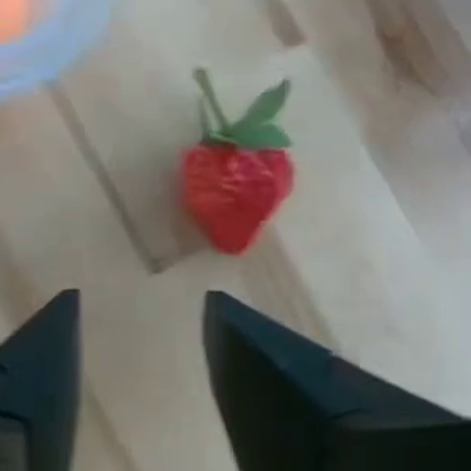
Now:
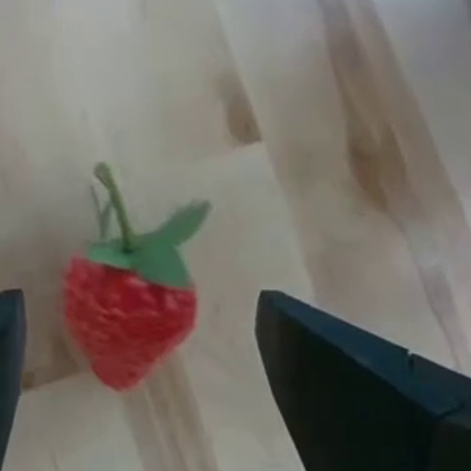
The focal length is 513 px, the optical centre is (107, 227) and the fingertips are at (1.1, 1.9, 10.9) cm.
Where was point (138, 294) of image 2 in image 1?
[250, 160]
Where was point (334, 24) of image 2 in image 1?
out of view
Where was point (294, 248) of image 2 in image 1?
[350, 123]
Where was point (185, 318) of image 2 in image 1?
[287, 176]
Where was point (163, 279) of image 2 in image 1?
[266, 145]
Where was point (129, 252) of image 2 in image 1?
[229, 136]
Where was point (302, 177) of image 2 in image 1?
[344, 65]
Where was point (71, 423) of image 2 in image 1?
[201, 292]
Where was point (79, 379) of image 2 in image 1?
[200, 254]
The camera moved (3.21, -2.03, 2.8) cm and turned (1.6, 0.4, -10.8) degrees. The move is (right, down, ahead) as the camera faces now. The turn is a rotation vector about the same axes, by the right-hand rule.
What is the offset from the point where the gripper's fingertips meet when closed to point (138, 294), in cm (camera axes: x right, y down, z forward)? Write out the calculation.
Same point in image 1: (250, 160)
Lens distortion: small
Without the rotation = (250, 160) rotated by (-1.6, -0.4, 10.8) degrees = (254, 202)
Shift in x = 254 - 138 = 116 px
Pixels from centre = 254 - 107 = 147 px
Depth = (focal length · move right - pixels from centre · move ahead) / shift = (513 · 3.21 - 147 · 2.8) / 116 = (1646.73 - 411.6) / 116 = 1235.13 / 116 = 10.6 cm
Right of the camera = (x - centre x) · depth / focal length = (138 - 107) · 10.6 / 513 = 0.6 cm
Down from the camera = (y - centre y) · depth / focal length = (294 - 227) · 10.6 / 513 = 1.4 cm
From the fingertips = (right, down, depth) - fingertips = (0.6, 1.4, 10.6) - (1.1, 1.9, 10.9) = (-0.5, -0.5, -0.3) cm
Between the fingers? yes
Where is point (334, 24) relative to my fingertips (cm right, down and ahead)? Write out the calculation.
Same point in image 1: out of view, so can't triangulate
Estimated depth ≈ 15.8 cm
Right of the camera = (x - centre x) · depth / focal length = (334 - 107) · 15.8 / 513 = 7.0 cm
Down from the camera = (y - centre y) · depth / focal length = (24 - 227) · 15.8 / 513 = -6.3 cm
From the fingertips = (right, down, depth) - fingertips = (7.0, -6.3, 15.8) - (1.1, 1.9, 10.9) = (5.9, -8.2, 4.9) cm
Between the fingers? no
